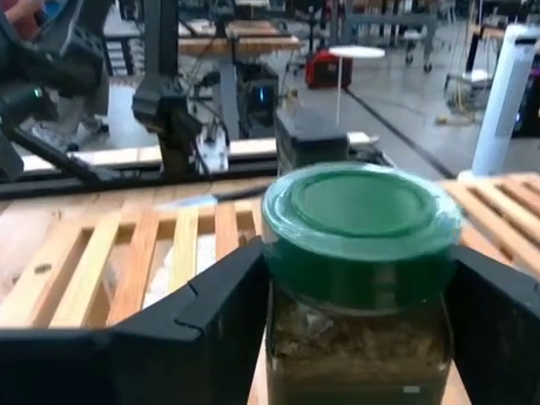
The estimated width of the lid @ (363, 222) is 42 mm.
The depth at the lid @ (363, 222) is 84 mm.
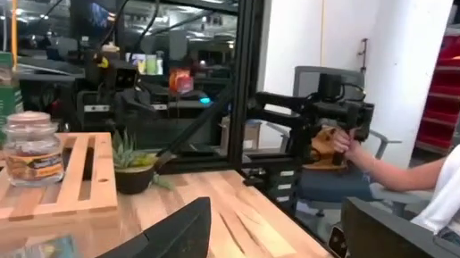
The depth at the jar @ (31, 147) is 240 mm.
